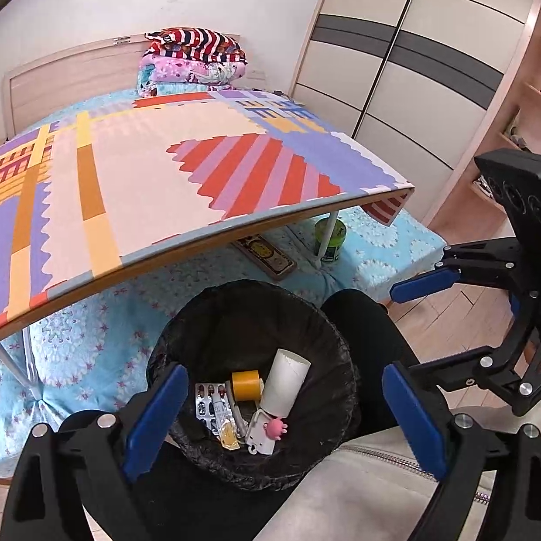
What's the minimum gripper opening that fits around the yellow tape roll @ (247,385)? [cm] Reply in plain English.
In reality, the yellow tape roll @ (247,385) is 4.7 cm wide.
Please give distance of the wardrobe @ (410,83) from the yellow tape roll @ (247,385). [cm] Reply in plain English.
The distance of the wardrobe @ (410,83) from the yellow tape roll @ (247,385) is about 199.4 cm.
Okay, the green can @ (333,241) versus the wardrobe @ (410,83): which one's closer to the camera? Reply in plain English.
Measured from the camera, the closer of the green can @ (333,241) and the wardrobe @ (410,83) is the green can.
The white cardboard tube @ (285,381) or the flat box @ (268,257), farther from camera? Reply in plain English.
Between the white cardboard tube @ (285,381) and the flat box @ (268,257), the object deeper in the scene is the flat box.
